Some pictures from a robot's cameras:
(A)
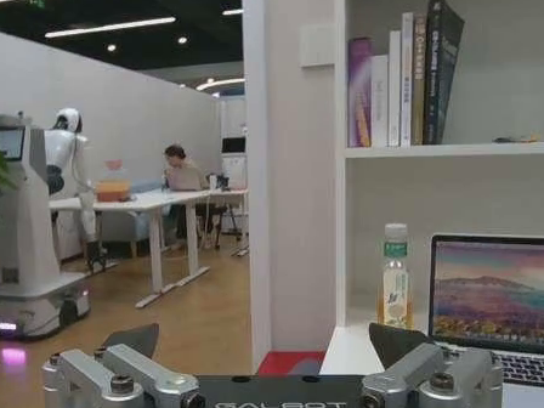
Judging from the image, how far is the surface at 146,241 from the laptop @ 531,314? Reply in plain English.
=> The surface at 146,241 and the laptop @ 531,314 sit about 4.46 m from each other.
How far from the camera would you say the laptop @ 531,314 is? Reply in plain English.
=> The estimated depth of the laptop @ 531,314 from the camera is 0.76 m.
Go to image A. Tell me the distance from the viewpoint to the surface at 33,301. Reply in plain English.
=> Seen from the camera, the surface at 33,301 lies at a depth of 2.63 m.
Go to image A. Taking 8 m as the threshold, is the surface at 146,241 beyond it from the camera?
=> nope
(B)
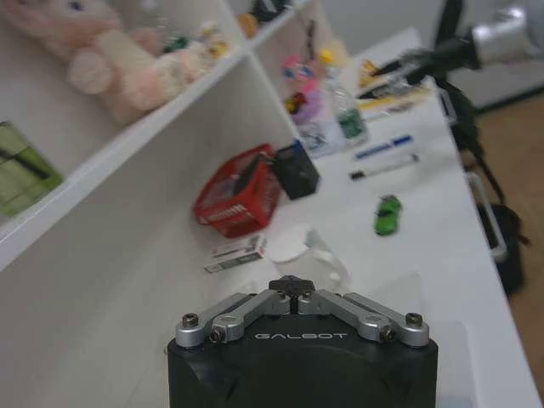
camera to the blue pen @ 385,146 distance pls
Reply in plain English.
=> The camera sees the blue pen @ 385,146 at a depth of 0.78 m.
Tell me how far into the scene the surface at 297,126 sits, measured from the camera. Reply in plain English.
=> Relative to the camera, the surface at 297,126 sits at a depth of 1.24 m.
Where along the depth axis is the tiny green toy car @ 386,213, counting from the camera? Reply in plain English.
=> Measured from the camera, the tiny green toy car @ 386,213 is 0.57 m away.
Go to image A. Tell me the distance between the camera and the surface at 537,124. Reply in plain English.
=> Measured from the camera, the surface at 537,124 is 1.04 m away.
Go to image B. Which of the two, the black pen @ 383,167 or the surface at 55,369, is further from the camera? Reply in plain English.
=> Out of the black pen @ 383,167 and the surface at 55,369, the one further from the camera is the black pen @ 383,167.
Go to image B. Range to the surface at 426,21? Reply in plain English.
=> The depth of the surface at 426,21 is 1.73 m.
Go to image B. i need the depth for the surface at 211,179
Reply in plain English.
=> The surface at 211,179 is at a depth of 0.90 m.
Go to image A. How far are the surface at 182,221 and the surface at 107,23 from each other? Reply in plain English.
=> The 3D distance between the surface at 182,221 and the surface at 107,23 comes to 2.97 m.
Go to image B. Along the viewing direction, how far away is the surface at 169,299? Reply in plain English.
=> From the lens, the surface at 169,299 is about 0.70 m away.
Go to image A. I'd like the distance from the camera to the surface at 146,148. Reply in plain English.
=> From where the picture was taken, the surface at 146,148 is about 5.66 m away.
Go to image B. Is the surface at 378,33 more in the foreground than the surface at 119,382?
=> nope
